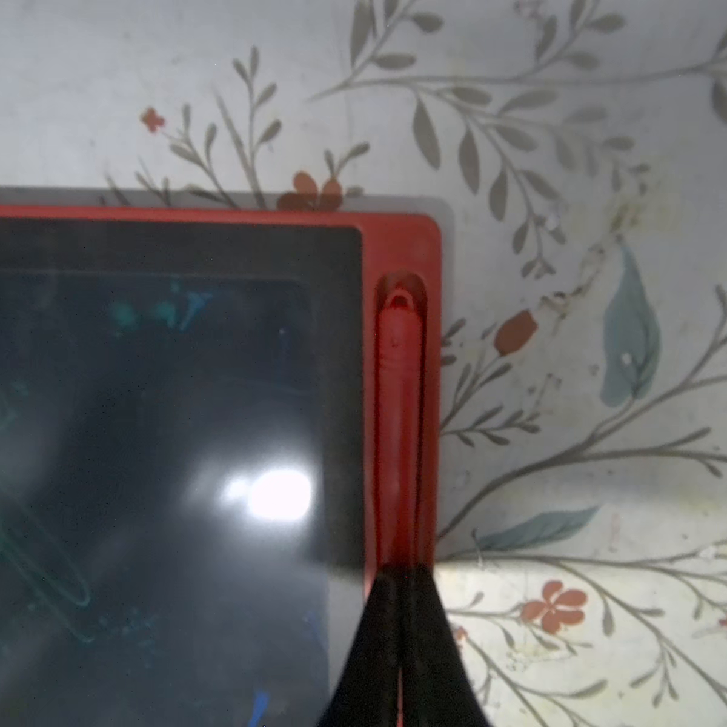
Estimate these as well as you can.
Input: The red stylus at pixel (400, 319) — how long is it, in centimetres?
Output: around 5.8 cm
Input: Estimate the distance from the camera to the tablet at pixel (109, 374). I need it in centimetres.
Output: around 8.6 cm
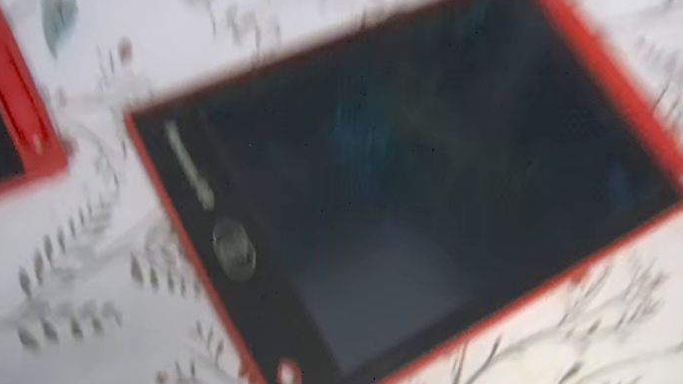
Input: Estimate the distance from the camera to the tablet at pixel (423, 168). I need it in centimetres.
Output: around 28.6 cm
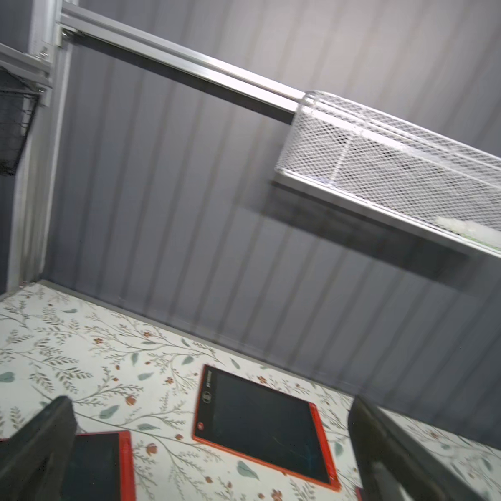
Input: Estimate the distance from the camera to the tablet at pixel (255, 421). I need it in centimetres.
Output: around 45.0 cm
